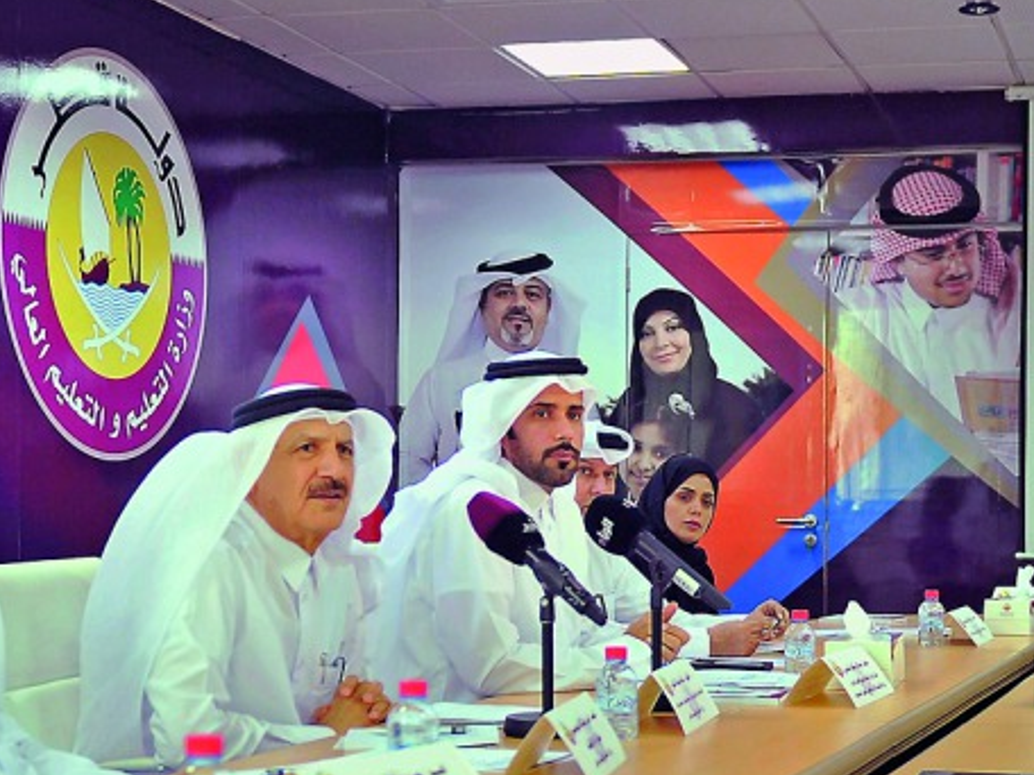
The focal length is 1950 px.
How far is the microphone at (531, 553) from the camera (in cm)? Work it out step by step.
Edges: (470, 498), (607, 623)
Real span across the view ≈ 30.4 cm
Span in the image = √((607 - 470)² + (623 - 498)²) = 185 px
Distance = focal length × real span / span in the image = 1950 × 30.4 / 185 = 320.4 cm
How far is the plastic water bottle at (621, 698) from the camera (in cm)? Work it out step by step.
Edges: (621, 642), (618, 739)
Real span across the view ≈ 16.5 cm
Span in the image = √((621 - 618)² + (739 - 642)²) = 97 px
Distance = focal length × real span / span in the image = 1950 × 16.5 / 97 = 331.7 cm
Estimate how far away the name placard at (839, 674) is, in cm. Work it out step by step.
Edges: (792, 686), (895, 689)
Real span across the view ≈ 19.9 cm
Span in the image = √((895 - 792)² + (689 - 686)²) = 103 px
Distance = focal length × real span / span in the image = 1950 × 19.9 / 103 = 376.7 cm
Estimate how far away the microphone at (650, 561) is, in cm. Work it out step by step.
Edges: (588, 504), (728, 612)
Real span across the view ≈ 31.7 cm
Span in the image = √((728 - 588)² + (612 - 504)²) = 177 px
Distance = focal length × real span / span in the image = 1950 × 31.7 / 177 = 349.2 cm
